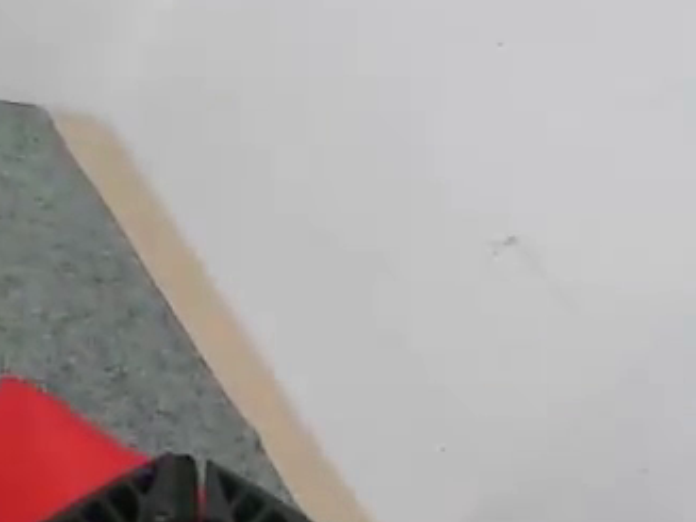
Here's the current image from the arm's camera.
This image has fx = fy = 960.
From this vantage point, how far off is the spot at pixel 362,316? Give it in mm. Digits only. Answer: 610
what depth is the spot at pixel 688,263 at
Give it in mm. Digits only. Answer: 492
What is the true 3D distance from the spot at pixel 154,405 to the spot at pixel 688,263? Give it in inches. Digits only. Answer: 11.6
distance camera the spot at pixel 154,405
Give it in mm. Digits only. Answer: 544
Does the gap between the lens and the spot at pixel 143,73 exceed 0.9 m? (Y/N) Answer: N.
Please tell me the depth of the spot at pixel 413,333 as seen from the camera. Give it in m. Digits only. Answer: 0.587
